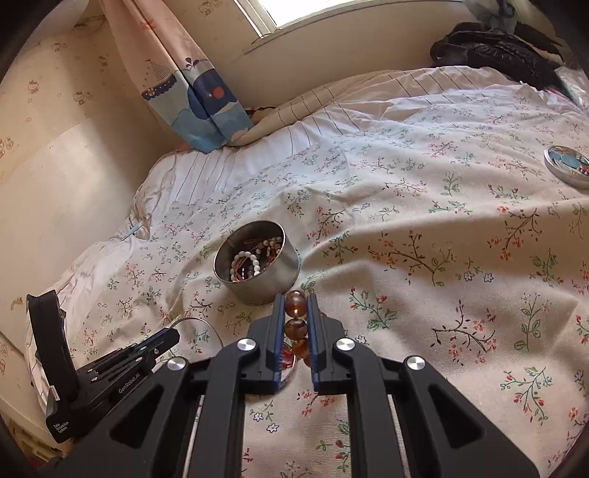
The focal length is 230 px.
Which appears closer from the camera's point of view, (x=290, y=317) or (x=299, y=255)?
(x=290, y=317)

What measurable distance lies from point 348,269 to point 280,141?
60.1 cm

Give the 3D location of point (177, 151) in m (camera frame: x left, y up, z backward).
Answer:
(0.540, 0.440, -0.871)

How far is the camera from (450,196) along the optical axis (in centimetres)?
20.4

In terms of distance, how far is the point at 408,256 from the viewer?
0.630ft

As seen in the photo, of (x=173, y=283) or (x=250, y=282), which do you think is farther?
(x=173, y=283)

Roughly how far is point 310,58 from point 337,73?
0.143m

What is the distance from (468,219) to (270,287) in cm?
21.2

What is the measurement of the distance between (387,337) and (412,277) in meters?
0.057

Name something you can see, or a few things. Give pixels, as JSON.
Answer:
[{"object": "amber bead bracelet", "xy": [295, 305]}]

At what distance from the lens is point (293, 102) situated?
2.671ft

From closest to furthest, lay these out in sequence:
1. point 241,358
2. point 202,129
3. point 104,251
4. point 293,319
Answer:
point 241,358 → point 293,319 → point 104,251 → point 202,129

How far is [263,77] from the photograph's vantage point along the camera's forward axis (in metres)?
0.845

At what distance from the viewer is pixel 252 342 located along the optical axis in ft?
0.260

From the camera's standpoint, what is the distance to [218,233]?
16.17 inches

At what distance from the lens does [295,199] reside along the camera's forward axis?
0.335 metres

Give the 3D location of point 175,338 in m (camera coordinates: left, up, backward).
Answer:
(0.131, -0.100, -0.208)

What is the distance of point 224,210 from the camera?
1.628ft
